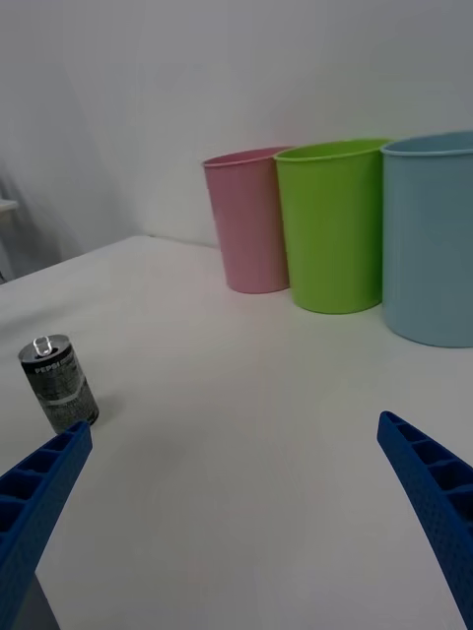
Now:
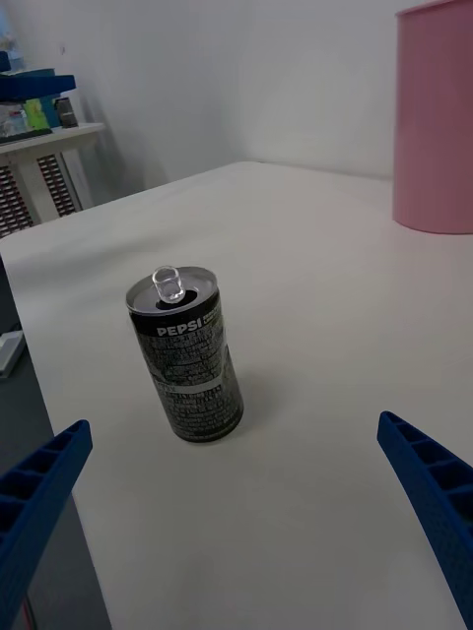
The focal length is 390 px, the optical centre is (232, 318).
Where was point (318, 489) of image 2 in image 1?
[130, 447]
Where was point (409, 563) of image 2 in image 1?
[163, 469]
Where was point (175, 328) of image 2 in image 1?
[45, 368]
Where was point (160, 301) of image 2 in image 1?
[37, 355]
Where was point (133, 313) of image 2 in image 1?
[22, 363]
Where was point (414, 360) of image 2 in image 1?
[202, 376]
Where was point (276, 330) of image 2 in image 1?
[130, 367]
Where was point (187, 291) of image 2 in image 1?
[53, 348]
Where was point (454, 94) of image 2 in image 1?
[236, 212]
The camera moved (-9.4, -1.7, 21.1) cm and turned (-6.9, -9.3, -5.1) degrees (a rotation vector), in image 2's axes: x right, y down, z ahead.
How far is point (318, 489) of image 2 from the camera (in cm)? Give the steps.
Same point in image 1: (130, 447)
Lens distortion: small
Without the rotation = (130, 447) rotated by (6.9, 9.3, 5.1) degrees = (189, 387)
Disparity in x = 189 - 318 = -129 px
Pixels from centre = 189 - 232 = -43 px
Depth = (focal length * move right - pixels from centre * move ahead) / disparity = (390 * (-9.4) - (-43) * 21.1) / (-129) = (-3666 - (-907.3)) / (-129) = -2758.7 / (-129) = 21.4 cm
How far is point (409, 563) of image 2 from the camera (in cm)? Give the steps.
Same point in image 1: (163, 469)
Lens distortion: too large to triangulate
Estimated depth: about 17.2 cm
